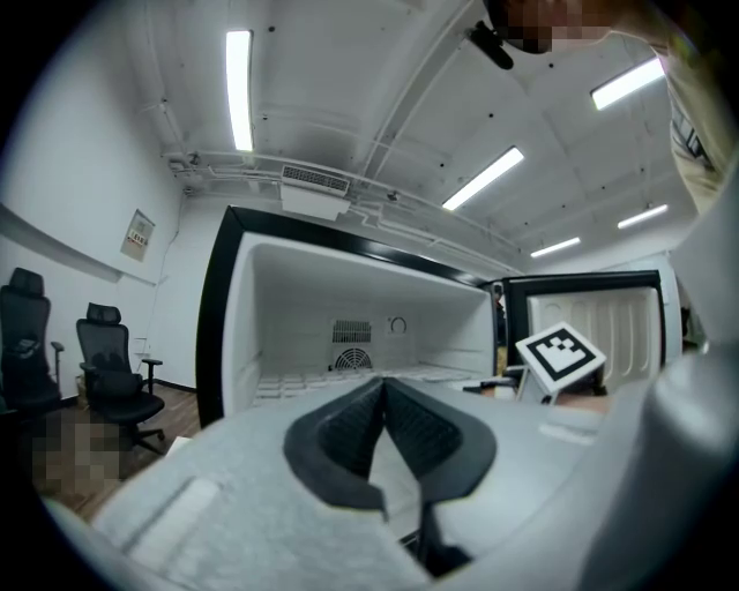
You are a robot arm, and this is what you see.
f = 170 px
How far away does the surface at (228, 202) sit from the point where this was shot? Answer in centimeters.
211.0
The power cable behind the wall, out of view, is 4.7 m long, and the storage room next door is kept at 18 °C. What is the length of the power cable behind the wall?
The power cable behind the wall is 4.7 m long.
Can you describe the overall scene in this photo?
A gripper with dark jaws points toward an open, empty white compartment with a black frame and its door swung open to the right. A square black-and-white patterned marker sits near the door, and two black office chairs stand on the left. The room has white walls, a pale ceiling with exposed pipes, and several long ceiling lights.
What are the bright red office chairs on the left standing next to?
The office chairs on the left are black, not red, and they stand near a white wall.
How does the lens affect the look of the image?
It gives a wide fisheye view, with curved distortion and dark corners around the edges.
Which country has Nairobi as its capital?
Kenya
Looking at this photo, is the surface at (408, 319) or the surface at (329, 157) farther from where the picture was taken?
surface at (329, 157)
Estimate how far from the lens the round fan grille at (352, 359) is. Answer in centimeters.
34.3
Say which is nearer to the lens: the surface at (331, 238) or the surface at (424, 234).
surface at (331, 238)
